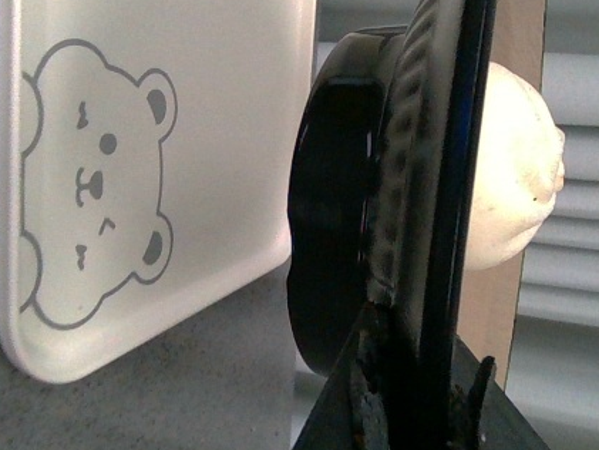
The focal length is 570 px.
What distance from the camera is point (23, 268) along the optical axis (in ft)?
0.661

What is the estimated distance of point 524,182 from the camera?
0.446ft

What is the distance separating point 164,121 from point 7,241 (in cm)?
10.5

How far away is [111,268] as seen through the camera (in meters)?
0.251

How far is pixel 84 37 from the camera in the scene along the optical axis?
0.216 metres

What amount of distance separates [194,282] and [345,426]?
259mm

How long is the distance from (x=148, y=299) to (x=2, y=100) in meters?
0.125

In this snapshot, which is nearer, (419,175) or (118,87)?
(419,175)

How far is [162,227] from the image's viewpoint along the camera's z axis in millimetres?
286

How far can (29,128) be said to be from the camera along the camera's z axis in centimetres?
19.6

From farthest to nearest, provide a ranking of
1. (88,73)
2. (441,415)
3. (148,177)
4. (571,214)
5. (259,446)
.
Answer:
(259,446) > (571,214) > (148,177) > (88,73) > (441,415)

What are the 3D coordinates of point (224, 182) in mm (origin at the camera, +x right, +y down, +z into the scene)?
(-44, -25, 340)

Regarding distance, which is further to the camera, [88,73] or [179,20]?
[179,20]

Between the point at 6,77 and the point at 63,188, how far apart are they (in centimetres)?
4.8

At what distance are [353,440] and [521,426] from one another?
0.021m

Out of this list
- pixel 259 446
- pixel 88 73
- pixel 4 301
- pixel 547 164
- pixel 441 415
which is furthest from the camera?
pixel 259 446

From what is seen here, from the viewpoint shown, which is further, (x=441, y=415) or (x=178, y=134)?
(x=178, y=134)

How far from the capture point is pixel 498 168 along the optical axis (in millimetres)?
132

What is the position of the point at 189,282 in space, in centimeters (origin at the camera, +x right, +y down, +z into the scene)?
(-5.9, 3.1, 31.5)

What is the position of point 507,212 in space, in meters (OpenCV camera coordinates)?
(0.051, -0.003, 0.135)

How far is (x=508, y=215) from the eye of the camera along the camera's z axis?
13.6 cm

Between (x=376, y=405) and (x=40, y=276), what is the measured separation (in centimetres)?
17.2

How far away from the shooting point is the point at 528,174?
13.6 cm
